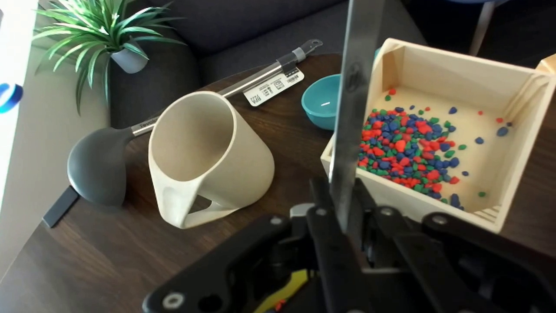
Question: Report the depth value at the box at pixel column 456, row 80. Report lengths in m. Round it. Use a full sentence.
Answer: The range from the camera to the box at pixel column 456, row 80 is 0.29 m.

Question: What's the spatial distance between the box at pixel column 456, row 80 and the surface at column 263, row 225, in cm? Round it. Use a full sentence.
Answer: Taking depth into account, the box at pixel column 456, row 80 and the surface at column 263, row 225 are 26 cm apart.

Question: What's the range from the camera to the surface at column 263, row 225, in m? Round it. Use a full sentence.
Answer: The z-distance from the camera to the surface at column 263, row 225 is 0.12 m.

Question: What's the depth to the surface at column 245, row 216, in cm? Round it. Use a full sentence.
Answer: The depth of the surface at column 245, row 216 is 33 cm.

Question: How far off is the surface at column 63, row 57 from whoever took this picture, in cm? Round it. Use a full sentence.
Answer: From the lens, the surface at column 63, row 57 is about 94 cm away.

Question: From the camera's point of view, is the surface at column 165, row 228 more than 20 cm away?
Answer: Yes.

